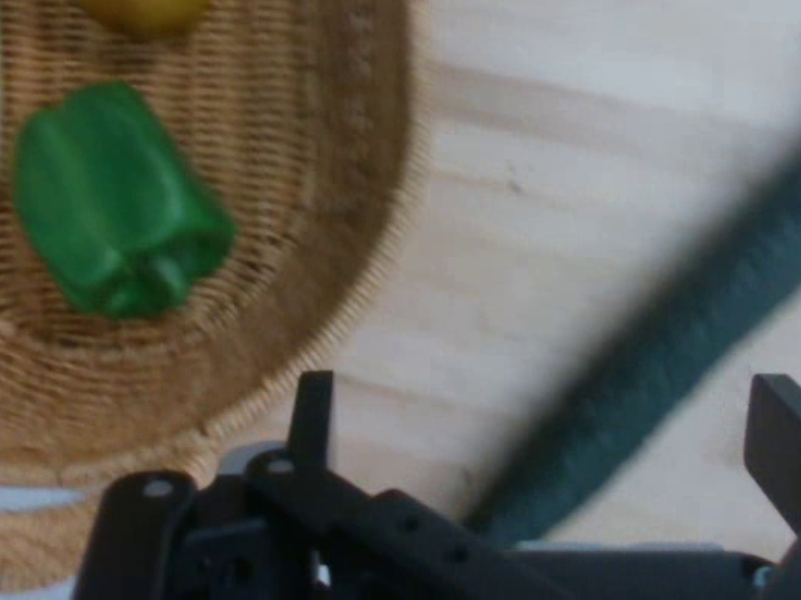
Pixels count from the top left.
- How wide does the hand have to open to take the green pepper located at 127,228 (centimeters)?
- roughly 6.1 cm
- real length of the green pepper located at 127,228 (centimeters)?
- roughly 8.8 cm
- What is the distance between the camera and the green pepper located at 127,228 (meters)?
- roughly 0.330 m
